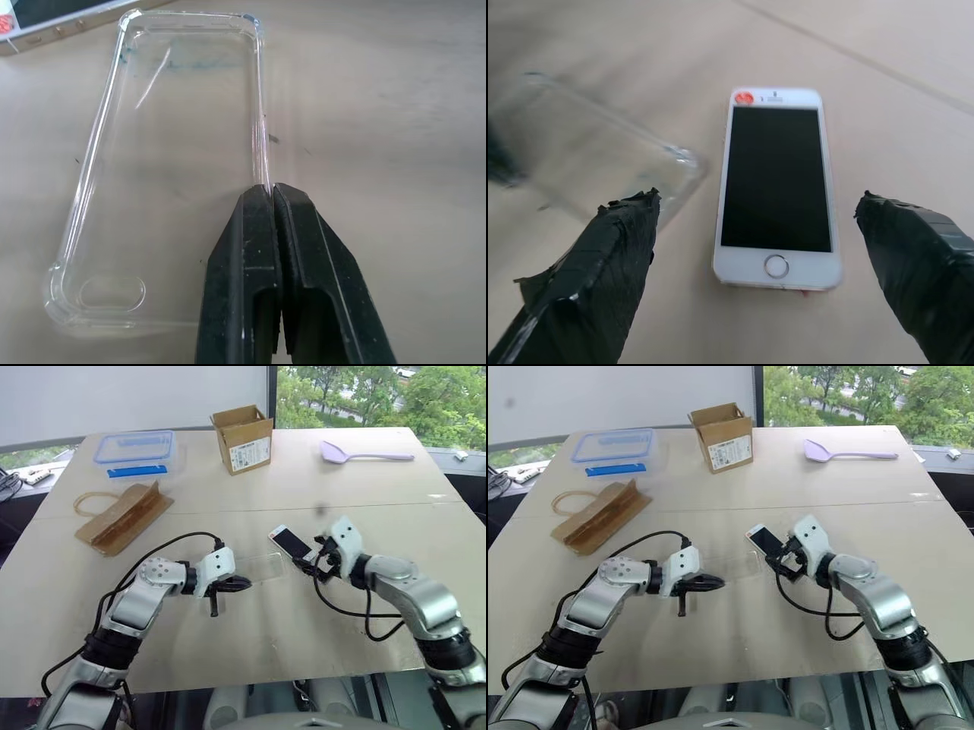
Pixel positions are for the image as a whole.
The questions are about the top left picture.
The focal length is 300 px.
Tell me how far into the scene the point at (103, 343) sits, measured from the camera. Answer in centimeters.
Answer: The camera is 8.3 centimeters from the point at (103, 343).
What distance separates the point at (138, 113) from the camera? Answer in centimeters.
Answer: Close to 11.5 centimeters.
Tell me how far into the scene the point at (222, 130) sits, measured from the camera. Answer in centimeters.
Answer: Maybe 11.3 centimeters.
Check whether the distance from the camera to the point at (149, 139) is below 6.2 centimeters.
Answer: no
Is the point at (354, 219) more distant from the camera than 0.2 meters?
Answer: no
